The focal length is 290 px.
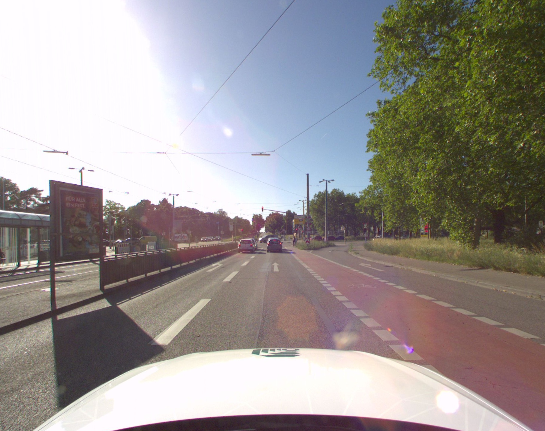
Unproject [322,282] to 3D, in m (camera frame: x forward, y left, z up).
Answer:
(9.98, -1.73, -2.31)

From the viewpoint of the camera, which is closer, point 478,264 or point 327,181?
point 478,264

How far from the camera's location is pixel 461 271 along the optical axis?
1204cm

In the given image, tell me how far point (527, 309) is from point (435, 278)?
187 inches

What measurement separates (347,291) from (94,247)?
7253mm

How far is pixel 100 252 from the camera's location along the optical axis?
8.26 meters

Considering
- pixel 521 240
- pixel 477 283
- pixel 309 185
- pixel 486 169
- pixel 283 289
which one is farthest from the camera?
pixel 309 185

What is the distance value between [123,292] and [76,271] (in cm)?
796

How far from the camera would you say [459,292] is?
8093 mm

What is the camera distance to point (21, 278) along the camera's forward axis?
1162 cm

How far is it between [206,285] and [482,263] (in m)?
11.4

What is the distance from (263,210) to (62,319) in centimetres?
4722

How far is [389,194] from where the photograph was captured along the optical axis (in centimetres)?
3674

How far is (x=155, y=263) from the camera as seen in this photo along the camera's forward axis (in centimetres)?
1196

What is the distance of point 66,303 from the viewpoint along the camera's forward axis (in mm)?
6563

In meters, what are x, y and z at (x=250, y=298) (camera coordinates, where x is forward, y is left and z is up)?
(7.47, 0.57, -2.14)

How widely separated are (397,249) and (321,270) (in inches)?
439

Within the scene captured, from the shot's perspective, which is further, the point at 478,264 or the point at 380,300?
the point at 478,264

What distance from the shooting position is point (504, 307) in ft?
20.5

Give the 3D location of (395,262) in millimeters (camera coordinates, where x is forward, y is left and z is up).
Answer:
(16723, -7121, -2715)

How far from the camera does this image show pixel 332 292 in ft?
26.7

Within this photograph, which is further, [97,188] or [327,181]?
[327,181]

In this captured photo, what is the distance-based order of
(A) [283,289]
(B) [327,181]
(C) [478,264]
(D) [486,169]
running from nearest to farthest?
1. (A) [283,289]
2. (C) [478,264]
3. (D) [486,169]
4. (B) [327,181]
